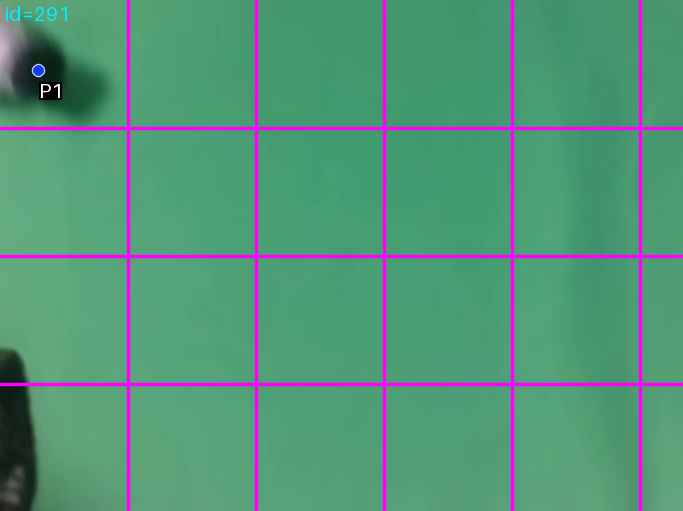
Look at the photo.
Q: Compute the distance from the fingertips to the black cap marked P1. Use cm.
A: The black cap marked P1 is 31.5 cm away.
